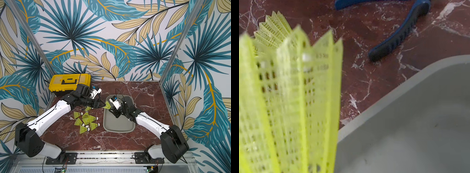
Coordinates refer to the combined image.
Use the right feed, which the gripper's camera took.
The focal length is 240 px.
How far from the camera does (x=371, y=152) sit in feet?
0.824

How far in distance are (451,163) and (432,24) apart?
17.5 cm

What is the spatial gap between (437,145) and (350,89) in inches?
4.28

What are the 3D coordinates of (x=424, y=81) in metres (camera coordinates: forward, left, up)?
(0.235, -0.059, 0.003)

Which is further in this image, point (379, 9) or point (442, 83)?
point (379, 9)

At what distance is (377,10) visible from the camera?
36.9 centimetres

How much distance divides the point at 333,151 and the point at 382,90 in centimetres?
22.7

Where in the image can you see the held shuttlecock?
(269,127)

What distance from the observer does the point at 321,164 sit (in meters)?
0.073

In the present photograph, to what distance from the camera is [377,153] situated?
0.254 metres

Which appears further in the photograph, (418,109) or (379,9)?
(379,9)

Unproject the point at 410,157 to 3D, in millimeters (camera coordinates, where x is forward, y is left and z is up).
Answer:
(255, -52, -67)

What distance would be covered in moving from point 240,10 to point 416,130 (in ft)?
1.087

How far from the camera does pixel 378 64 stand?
32.0 centimetres

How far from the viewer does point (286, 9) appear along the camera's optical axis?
382 mm

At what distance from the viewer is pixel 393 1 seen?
376 millimetres

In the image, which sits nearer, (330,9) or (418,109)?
(418,109)

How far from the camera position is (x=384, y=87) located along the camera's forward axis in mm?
302
